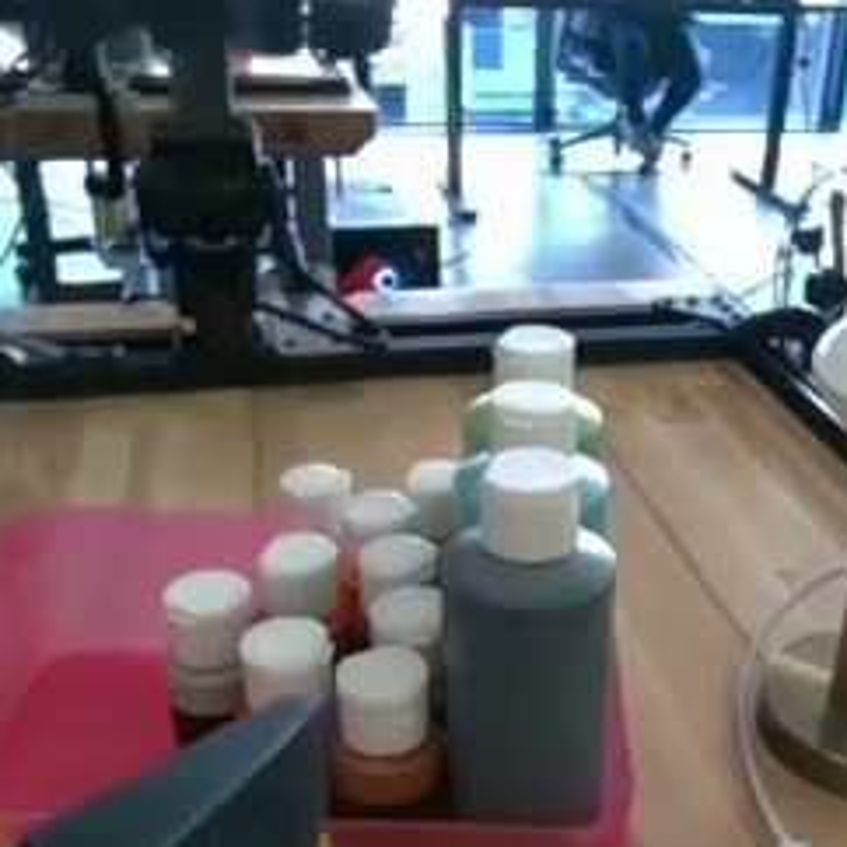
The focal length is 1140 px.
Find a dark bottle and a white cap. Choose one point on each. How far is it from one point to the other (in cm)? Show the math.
Dark bottle: at (530, 568), depth ≈ 30.8 cm
White cap: at (530, 491), depth ≈ 29.8 cm
Difference across the image ≈ 2.0 cm
Depth difference = 30.8 − 29.8 = 1.0 cm
Distance = √(difference across the image² + depth difference²) = √(2.0² + 1.0²) = 2.2 cm
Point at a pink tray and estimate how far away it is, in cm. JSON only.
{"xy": [1, 719], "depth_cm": 45.5}
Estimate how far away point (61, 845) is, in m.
0.07
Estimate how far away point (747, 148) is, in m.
4.76
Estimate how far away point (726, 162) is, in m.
4.71
